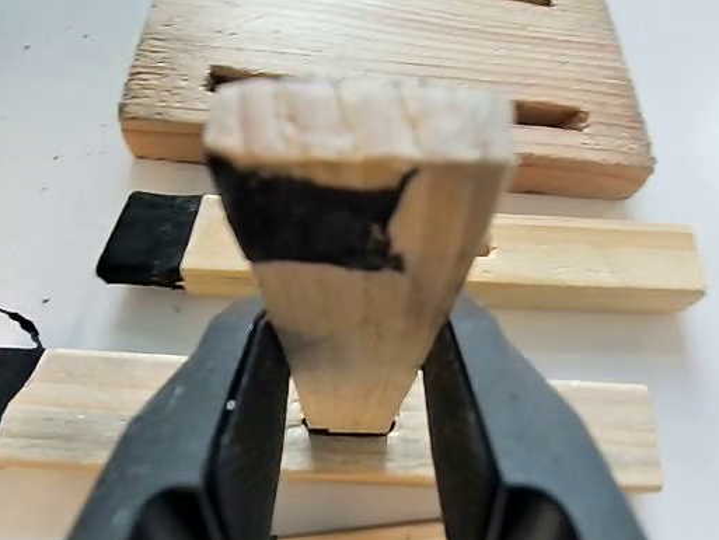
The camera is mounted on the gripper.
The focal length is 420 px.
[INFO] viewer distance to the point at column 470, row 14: 190 millimeters
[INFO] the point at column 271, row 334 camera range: 74 millimeters
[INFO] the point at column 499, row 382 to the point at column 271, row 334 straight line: 38 millimeters
